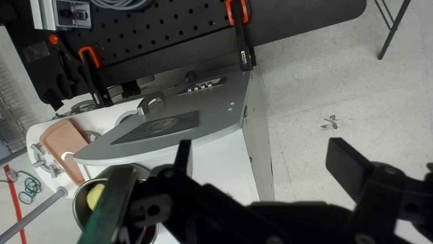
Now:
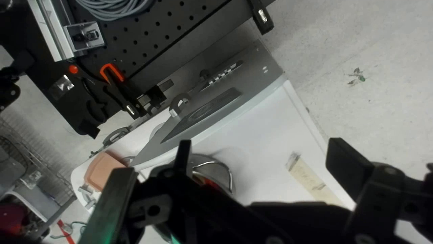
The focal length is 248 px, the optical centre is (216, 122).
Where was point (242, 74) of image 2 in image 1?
[215, 99]
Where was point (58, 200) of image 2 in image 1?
[11, 145]
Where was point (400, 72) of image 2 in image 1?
[369, 131]
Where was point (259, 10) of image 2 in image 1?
[242, 51]
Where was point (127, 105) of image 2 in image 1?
[94, 93]
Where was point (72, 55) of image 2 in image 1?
[54, 28]
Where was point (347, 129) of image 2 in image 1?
[306, 168]
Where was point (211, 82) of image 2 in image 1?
[189, 90]
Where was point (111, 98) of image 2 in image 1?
[83, 79]
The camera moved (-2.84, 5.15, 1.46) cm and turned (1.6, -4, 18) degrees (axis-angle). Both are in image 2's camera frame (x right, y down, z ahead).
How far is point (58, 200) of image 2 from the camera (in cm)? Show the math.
Match in image 1: (11, 145)
Lens distortion: small
Corrected for the turn = (11, 145) rotated by (-1.6, 4, -18) degrees = (54, 207)
Disparity in y = 207 - 200 = 7 px, too small to triangulate
Depth ≈ 140.8 cm
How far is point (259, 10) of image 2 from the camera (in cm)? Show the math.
Match in image 1: (242, 51)
Lens distortion: small
Corrected for the turn = (242, 51) rotated by (-1.6, 4, -18) degrees = (237, 51)
Disparity in y = 51 - 10 = 41 px
Pixels from centre = 51 - 122 = -71 px
Depth = (focal length · move down - pixels from centre · move ahead) / disparity = (248 · 5.15 - (-71) · 1.46) / 41 = (1277.2 - (-103.66)) / 41 = 1380.86 / 41 = 33.7 cm
